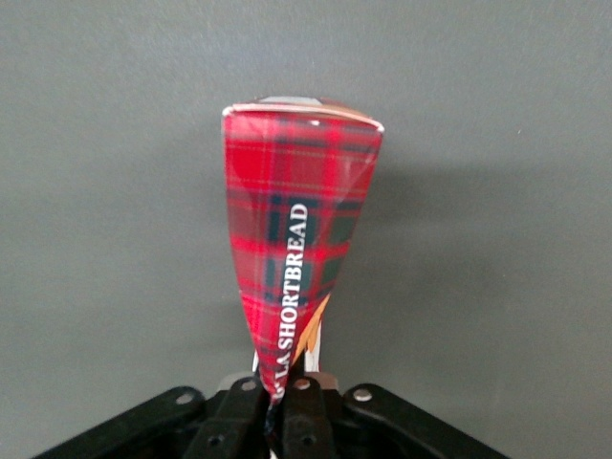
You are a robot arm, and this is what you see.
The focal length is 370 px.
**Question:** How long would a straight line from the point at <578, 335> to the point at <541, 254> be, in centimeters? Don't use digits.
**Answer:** seven centimetres

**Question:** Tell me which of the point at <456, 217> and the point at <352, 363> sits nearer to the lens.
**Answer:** the point at <456, 217>

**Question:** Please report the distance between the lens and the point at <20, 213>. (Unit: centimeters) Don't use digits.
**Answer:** twenty-one centimetres

